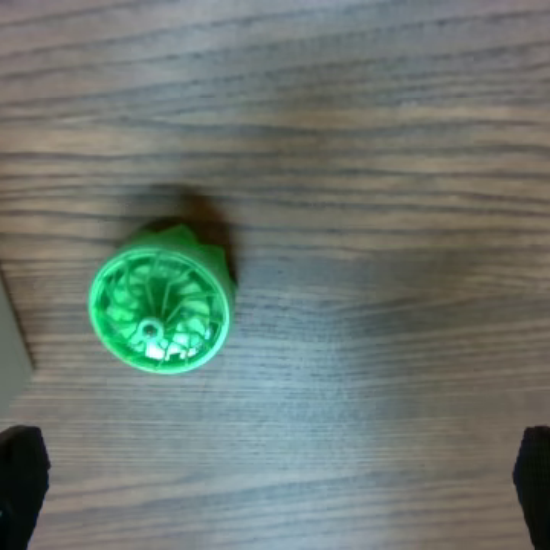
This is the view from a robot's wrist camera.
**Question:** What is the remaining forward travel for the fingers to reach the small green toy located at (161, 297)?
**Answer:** 79 mm along the approach axis.

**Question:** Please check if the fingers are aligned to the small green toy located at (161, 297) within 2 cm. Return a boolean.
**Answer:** False

